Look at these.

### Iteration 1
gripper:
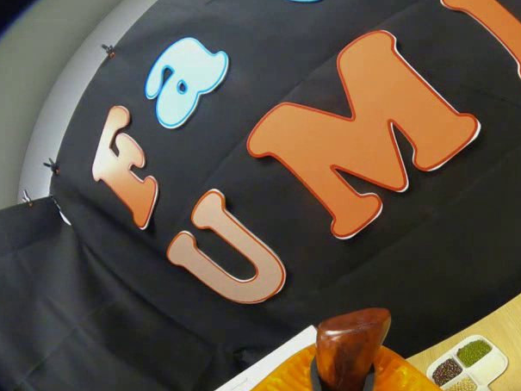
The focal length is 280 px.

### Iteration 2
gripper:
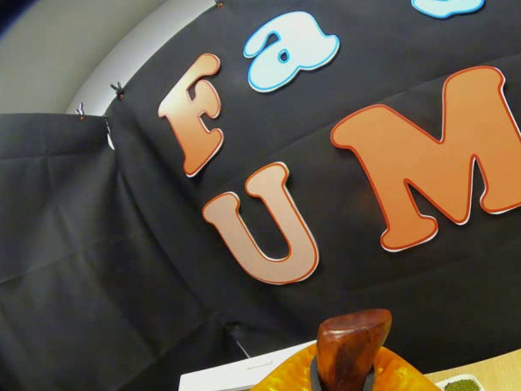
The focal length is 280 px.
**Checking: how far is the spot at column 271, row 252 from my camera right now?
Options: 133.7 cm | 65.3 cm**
65.3 cm

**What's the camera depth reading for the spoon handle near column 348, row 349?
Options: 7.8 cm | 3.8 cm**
7.8 cm

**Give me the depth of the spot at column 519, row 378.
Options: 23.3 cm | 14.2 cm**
23.3 cm

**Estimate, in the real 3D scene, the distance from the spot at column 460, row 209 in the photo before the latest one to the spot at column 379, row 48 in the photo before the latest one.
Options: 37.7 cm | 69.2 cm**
37.7 cm

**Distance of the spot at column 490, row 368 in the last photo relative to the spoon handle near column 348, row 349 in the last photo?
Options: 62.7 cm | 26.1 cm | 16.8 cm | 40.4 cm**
62.7 cm

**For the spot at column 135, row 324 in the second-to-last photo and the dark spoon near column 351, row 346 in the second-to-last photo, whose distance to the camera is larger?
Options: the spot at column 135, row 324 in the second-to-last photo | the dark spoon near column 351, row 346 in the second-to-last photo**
the spot at column 135, row 324 in the second-to-last photo

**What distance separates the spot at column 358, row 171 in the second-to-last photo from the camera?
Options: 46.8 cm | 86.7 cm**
46.8 cm

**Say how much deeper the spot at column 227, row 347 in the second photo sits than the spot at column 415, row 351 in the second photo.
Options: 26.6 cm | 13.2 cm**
26.6 cm

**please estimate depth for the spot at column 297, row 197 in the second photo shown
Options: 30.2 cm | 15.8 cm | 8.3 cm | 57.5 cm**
57.5 cm

